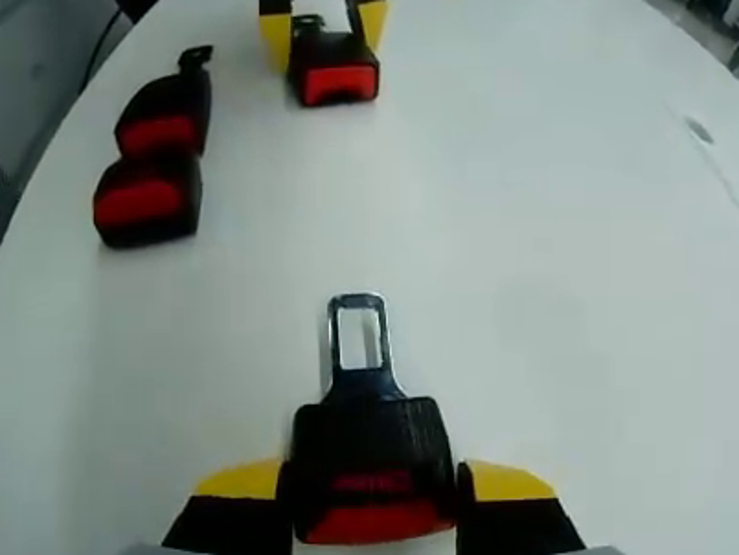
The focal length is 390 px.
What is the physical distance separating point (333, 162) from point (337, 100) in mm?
51

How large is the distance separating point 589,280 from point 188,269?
0.202 meters

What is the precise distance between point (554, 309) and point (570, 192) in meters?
0.093

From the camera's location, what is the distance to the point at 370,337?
0.155 metres

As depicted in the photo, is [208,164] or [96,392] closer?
[96,392]

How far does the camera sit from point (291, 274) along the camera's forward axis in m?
0.169

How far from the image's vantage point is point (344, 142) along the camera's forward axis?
22.0 centimetres

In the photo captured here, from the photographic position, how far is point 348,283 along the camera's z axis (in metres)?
0.169

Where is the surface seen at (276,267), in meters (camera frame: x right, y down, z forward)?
(-0.041, -0.005, 0.170)

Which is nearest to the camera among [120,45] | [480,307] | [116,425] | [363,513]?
[363,513]

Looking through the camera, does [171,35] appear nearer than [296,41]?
No

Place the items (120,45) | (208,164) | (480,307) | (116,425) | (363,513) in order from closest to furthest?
(363,513) < (116,425) < (480,307) < (208,164) < (120,45)

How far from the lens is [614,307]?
178 mm

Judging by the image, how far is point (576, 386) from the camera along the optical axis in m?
0.152

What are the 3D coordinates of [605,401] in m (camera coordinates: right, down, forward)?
(0.110, 0.055, 0.149)

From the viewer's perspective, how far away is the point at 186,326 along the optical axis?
151 mm

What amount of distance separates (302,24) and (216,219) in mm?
207

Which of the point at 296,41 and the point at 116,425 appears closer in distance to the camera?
the point at 116,425

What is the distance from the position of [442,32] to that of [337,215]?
242 millimetres

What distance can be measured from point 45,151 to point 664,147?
524 millimetres

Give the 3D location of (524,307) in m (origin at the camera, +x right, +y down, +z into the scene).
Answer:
(0.073, 0.013, 0.172)

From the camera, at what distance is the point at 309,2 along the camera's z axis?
32.4 centimetres

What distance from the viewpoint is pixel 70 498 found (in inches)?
4.07
